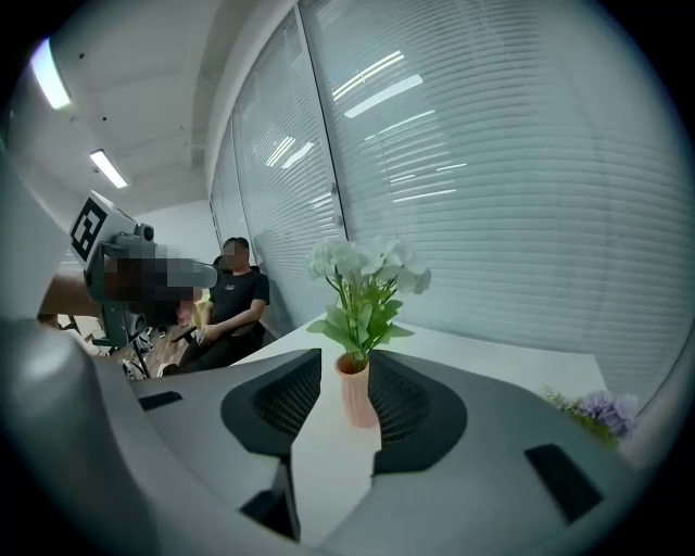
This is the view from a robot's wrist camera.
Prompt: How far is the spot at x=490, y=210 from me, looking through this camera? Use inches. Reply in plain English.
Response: Along the camera's viewing axis, the spot at x=490, y=210 is 9.9 in out.

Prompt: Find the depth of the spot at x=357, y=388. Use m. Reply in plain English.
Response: From the viewpoint of this photo, the spot at x=357, y=388 is 0.183 m away.

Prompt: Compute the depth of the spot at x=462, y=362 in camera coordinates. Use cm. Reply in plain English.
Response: Measured from the camera, the spot at x=462, y=362 is 28.2 cm away.

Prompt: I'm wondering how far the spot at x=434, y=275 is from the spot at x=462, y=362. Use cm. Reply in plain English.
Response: The vector from the spot at x=462, y=362 to the spot at x=434, y=275 has a length of 21.0 cm.

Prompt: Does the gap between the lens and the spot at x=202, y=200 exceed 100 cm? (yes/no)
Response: yes

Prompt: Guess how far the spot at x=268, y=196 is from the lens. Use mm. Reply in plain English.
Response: Along the camera's viewing axis, the spot at x=268, y=196 is 826 mm out.

